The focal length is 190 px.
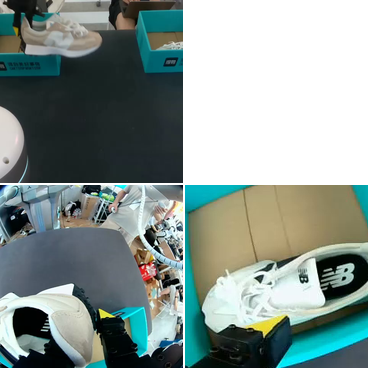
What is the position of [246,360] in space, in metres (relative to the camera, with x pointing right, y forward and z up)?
(-0.016, 0.077, -0.036)

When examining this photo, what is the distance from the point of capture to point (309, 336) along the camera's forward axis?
248 millimetres

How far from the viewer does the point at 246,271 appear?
0.279m

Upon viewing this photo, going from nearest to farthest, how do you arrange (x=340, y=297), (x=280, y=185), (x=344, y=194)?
(x=340, y=297) < (x=344, y=194) < (x=280, y=185)

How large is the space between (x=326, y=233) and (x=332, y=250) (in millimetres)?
97

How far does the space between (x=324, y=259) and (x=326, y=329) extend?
0.099 meters

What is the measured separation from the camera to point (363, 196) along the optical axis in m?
0.275

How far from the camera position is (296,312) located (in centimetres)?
21.8

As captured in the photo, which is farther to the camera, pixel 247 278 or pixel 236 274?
pixel 236 274

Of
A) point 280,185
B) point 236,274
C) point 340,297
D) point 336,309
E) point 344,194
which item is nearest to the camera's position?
point 336,309

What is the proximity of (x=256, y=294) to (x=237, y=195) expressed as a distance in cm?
21.8

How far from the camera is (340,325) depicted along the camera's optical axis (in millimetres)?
239

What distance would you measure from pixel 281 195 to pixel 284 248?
0.103m

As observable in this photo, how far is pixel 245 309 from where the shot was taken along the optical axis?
0.790 ft

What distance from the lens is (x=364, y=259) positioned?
245mm

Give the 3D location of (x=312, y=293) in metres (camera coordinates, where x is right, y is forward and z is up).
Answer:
(0.038, 0.198, -0.018)

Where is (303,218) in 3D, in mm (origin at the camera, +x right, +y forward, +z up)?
(45, 321, 102)

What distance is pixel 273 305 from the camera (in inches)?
9.24

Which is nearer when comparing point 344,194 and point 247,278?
point 247,278

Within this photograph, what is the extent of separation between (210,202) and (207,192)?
33 mm

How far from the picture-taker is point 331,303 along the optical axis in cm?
22.0

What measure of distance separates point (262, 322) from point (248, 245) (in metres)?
0.243

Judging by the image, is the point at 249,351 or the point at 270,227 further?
the point at 270,227
